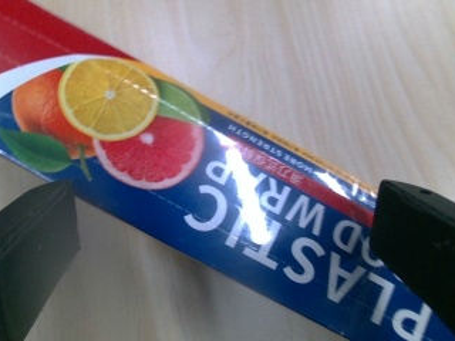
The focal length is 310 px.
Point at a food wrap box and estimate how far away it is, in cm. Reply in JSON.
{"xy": [9, 76], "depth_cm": 9.4}
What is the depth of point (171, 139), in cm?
9.7
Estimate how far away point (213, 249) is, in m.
0.09
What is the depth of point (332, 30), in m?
0.18
